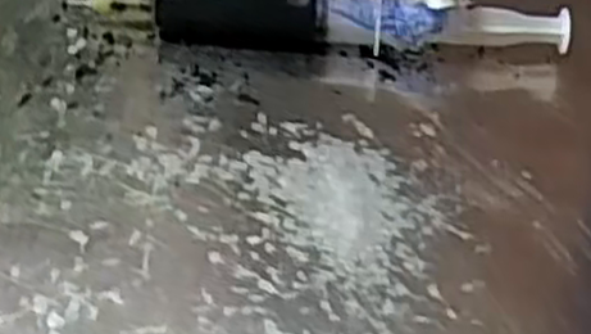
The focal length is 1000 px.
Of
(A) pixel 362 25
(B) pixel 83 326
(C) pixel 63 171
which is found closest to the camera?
(B) pixel 83 326

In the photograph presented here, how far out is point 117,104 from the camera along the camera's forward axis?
1.102 feet

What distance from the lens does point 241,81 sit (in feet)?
1.14

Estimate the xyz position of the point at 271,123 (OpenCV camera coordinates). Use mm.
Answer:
(-8, -14, 332)

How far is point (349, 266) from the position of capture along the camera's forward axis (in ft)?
0.95

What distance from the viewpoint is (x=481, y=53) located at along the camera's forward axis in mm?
359

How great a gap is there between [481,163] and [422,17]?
0.06 metres

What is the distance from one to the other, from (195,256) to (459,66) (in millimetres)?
127

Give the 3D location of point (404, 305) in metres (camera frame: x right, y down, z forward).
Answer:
(0.031, 0.039, 0.281)

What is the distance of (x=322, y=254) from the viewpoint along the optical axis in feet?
0.96

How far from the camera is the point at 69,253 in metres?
0.29

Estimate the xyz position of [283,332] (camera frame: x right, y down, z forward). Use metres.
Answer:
(-0.003, 0.045, 0.275)

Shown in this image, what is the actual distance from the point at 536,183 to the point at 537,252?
2.9 centimetres

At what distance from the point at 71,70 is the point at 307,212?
0.10 meters

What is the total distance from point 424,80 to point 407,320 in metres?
0.11

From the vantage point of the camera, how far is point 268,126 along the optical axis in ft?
1.09

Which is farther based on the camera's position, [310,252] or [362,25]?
[362,25]

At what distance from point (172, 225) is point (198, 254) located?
0.046 ft

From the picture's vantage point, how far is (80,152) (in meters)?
0.32

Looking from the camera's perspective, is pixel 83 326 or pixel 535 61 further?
pixel 535 61

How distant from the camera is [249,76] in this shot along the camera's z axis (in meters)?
0.35

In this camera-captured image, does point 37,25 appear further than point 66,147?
Yes

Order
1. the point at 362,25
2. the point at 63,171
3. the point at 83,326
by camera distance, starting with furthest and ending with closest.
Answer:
the point at 362,25
the point at 63,171
the point at 83,326
